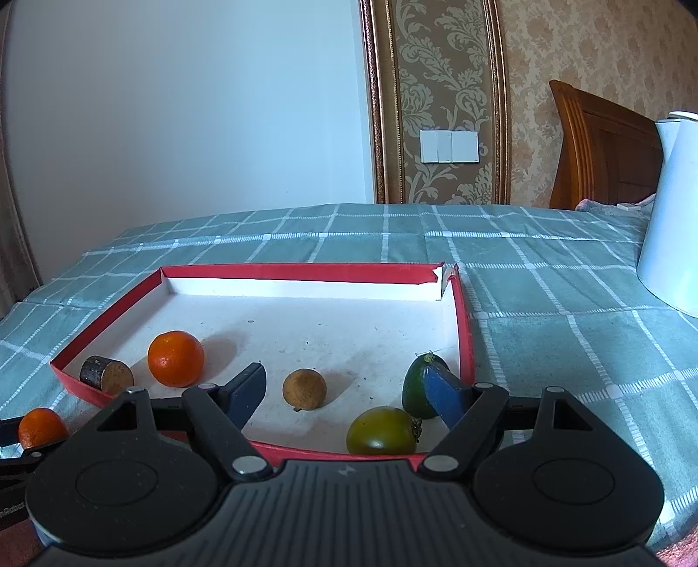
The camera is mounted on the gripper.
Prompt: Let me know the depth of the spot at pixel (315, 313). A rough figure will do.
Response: 29 centimetres

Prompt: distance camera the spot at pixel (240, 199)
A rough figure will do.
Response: 87 centimetres

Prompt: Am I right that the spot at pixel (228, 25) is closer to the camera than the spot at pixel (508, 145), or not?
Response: yes

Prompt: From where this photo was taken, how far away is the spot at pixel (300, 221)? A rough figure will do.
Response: 56 centimetres

